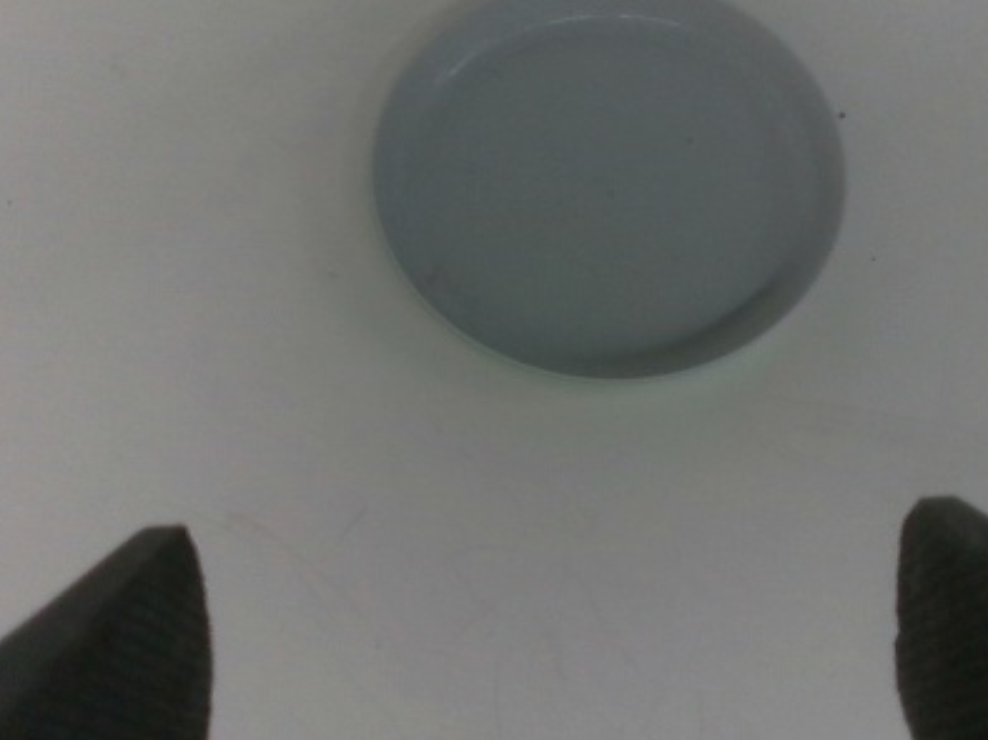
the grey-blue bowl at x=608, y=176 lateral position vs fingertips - right by 3.2 cm
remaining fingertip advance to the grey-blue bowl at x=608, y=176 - 36.8 cm
